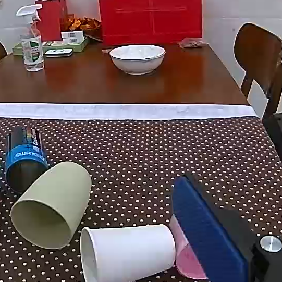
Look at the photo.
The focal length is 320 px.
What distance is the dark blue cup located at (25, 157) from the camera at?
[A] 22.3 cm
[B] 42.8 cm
B
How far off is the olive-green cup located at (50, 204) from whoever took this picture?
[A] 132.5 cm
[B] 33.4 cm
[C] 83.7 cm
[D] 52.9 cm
B
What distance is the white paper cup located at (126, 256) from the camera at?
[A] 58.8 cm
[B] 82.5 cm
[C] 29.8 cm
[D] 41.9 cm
C
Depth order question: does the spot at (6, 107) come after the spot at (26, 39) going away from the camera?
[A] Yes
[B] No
B
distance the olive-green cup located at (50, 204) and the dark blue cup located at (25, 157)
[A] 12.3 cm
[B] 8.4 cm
A
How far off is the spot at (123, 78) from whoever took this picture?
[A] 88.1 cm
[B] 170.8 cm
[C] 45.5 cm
A
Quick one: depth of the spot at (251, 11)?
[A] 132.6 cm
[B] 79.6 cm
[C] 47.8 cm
A
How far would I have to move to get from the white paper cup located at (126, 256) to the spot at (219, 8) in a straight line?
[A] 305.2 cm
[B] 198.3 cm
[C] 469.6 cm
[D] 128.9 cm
D
